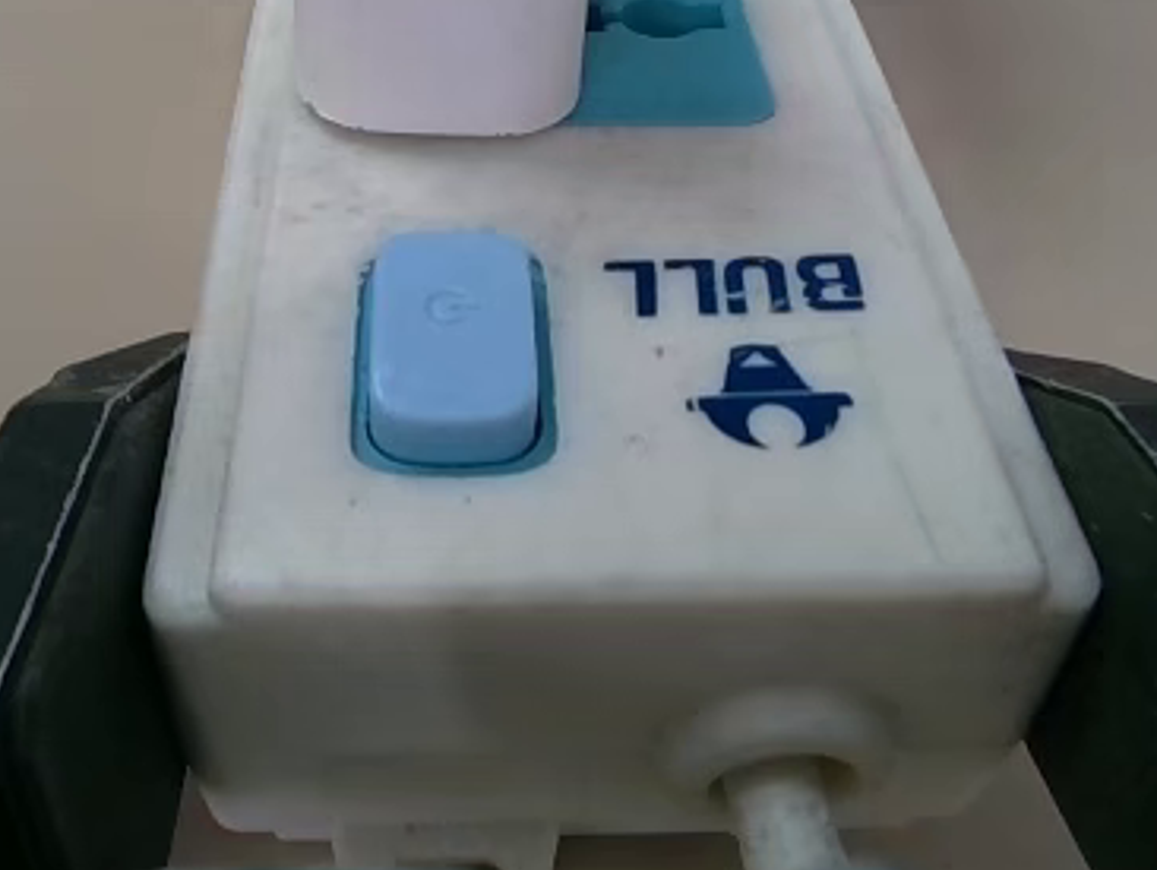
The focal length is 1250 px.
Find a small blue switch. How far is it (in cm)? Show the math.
Pixel: (450, 308)
Edge pixels: (361, 349), (535, 349)
Span in pixels = 535 - 361 = 174 px
Physical span ≈ 1.1 cm
Depth = focal length * physical span / span in pixels = 1250 * 1.1 / 174 = 7.9 cm
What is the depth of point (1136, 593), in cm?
7.0
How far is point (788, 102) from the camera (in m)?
0.10
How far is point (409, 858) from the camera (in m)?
0.08
